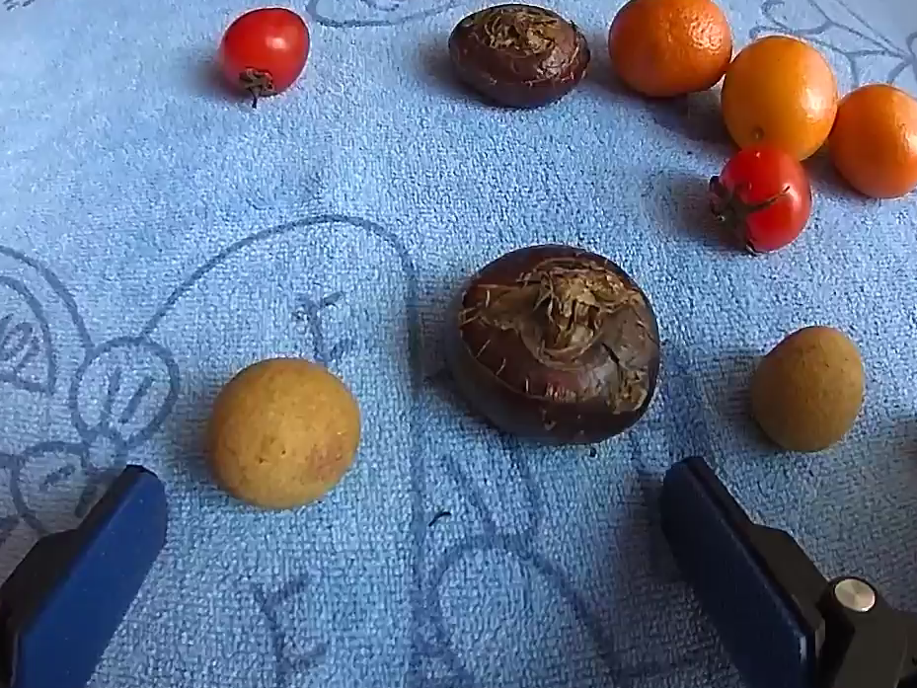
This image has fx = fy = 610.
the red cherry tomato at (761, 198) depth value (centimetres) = 13
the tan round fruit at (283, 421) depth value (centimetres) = 10
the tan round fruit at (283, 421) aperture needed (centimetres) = 3
